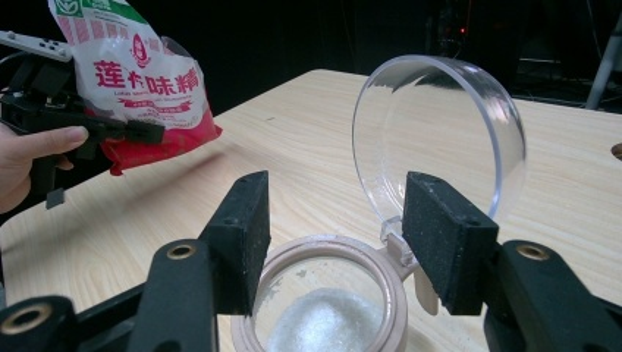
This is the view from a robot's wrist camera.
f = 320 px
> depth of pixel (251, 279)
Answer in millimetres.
78 mm
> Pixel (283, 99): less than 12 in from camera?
no
